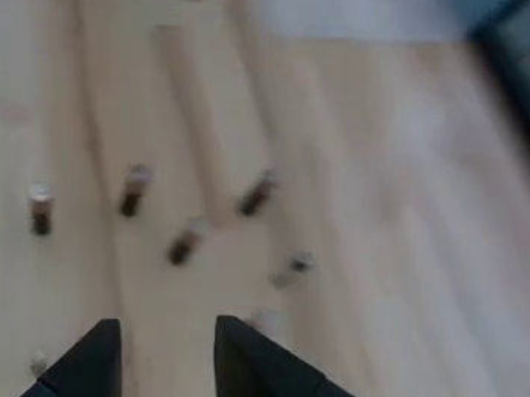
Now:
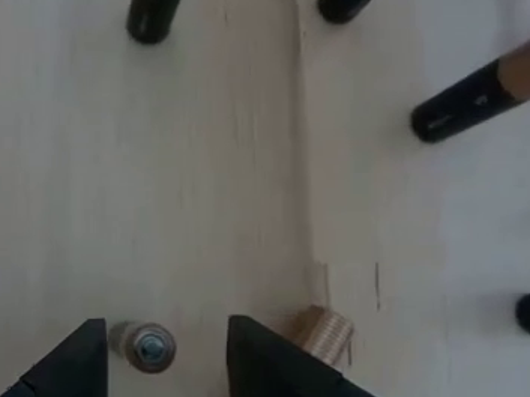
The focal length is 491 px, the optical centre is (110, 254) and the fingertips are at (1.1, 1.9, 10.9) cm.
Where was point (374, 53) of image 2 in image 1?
[148, 227]
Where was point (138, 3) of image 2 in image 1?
[35, 220]
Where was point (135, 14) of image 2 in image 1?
[34, 223]
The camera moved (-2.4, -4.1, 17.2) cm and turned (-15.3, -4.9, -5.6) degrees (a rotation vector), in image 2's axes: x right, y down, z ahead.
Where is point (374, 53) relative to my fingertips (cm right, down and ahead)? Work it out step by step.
Same point in image 1: (148, 227)
Lens distortion: small
With the camera's turn undone = (148, 227) rotated by (15.3, 4.9, 5.6) degrees = (203, 96)
Disparity in x = 203 - 374 = -171 px
Pixels from centre = 203 - 110 = 93 px
Depth = (focal length · move right - pixels from centre · move ahead) / disparity = (491 · (-2.4) - 93 · 17.2) / (-171) = (-1178.4 - 1599.6) / (-171) = -2778 / (-171) = 16.2 cm
Right of the camera = (x - centre x) · depth / focal length = (374 - 110) · 16.2 / 491 = 8.7 cm
Down from the camera = (y - centre y) · depth / focal length = (53 - 254) · 16.2 / 491 = -6.6 cm
Offset = (right, down, depth) - fingertips = (8.7, -6.6, 16.2) - (1.1, 1.9, 10.9) = (7.6, -8.5, 5.3) cm
Between the fingers? no
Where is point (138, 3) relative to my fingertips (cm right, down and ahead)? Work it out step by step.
Same point in image 1: (35, 220)
Lens distortion: small
With the camera's turn undone = (35, 220) rotated by (15.3, 4.9, 5.6) degrees = (85, 78)
Disparity in y = 78 - 3 = 75 px
Pixels from centre = 78 - 254 = -176 px
Depth = (focal length · move down - pixels from centre · move ahead) / disparity = (491 · (-4.1) - (-176) · 17.2) / 75 = (-2013.1 - (-3027.2)) / 75 = 1014.1 / 75 = 13.5 cm
Right of the camera = (x - centre x) · depth / focal length = (138 - 110) · 13.5 / 491 = 0.8 cm
Down from the camera = (y - centre y) · depth / focal length = (3 - 254) · 13.5 / 491 = -6.9 cm
Offset = (right, down, depth) - fingertips = (0.8, -6.9, 13.5) - (1.1, 1.9, 10.9) = (-0.3, -8.8, 2.6) cm
Between the fingers? no
